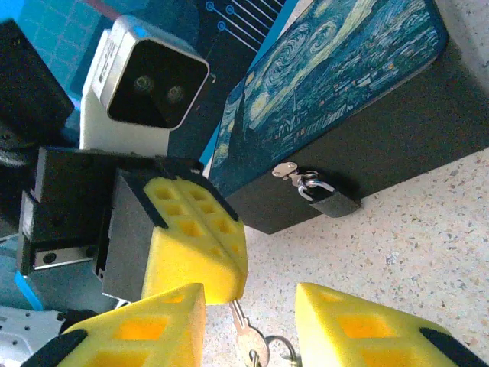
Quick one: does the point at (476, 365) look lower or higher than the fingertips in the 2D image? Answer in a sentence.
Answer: The point at (476, 365) is lower in the 2D image.
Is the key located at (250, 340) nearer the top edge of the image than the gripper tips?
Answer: No.
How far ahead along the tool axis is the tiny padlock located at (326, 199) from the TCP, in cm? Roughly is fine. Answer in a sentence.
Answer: Along the tool axis, the tiny padlock located at (326, 199) sits beyond the tool tip by 14 centimeters.
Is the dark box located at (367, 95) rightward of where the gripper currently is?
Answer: Yes
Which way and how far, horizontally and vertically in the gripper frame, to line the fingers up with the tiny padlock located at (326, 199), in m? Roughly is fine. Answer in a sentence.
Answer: Aligning the claw with the tiny padlock located at (326, 199) in the gripper frame takes 0.06 meters right and 0.04 meters down.
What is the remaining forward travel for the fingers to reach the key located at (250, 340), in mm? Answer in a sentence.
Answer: The key located at (250, 340) lies ahead of the gripper tips, along the gripper axis, by 8 millimeters.
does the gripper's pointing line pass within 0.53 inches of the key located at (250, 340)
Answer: No
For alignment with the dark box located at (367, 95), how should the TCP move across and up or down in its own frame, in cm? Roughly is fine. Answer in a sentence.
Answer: The alignment correction needed for the dark box located at (367, 95) in the gripper frame is 7 centimeters right and 4 centimeters up.
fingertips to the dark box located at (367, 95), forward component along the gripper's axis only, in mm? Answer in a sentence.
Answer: The along-axis distance from the fingertips to the dark box located at (367, 95) works out to 107 millimeters.
